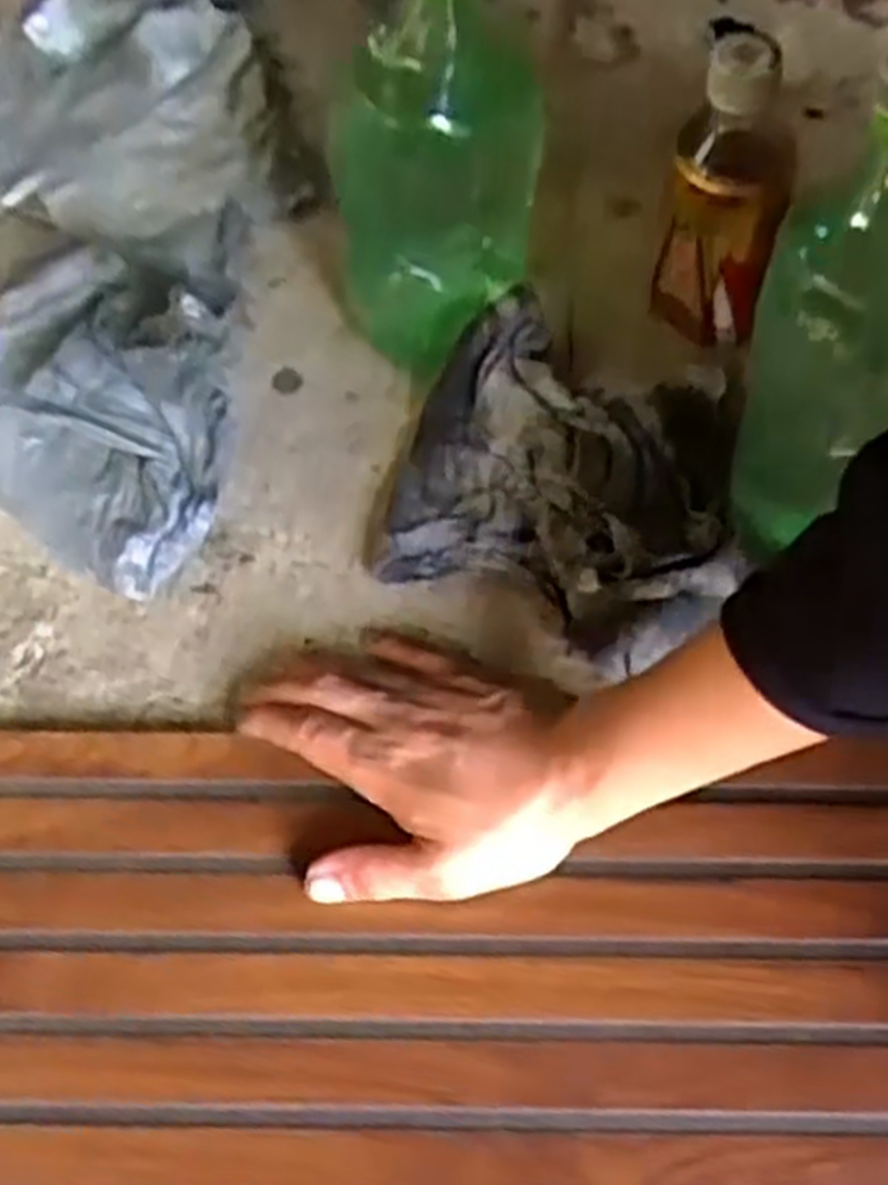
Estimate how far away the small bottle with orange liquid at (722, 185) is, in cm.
52.8
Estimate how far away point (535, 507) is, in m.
0.51
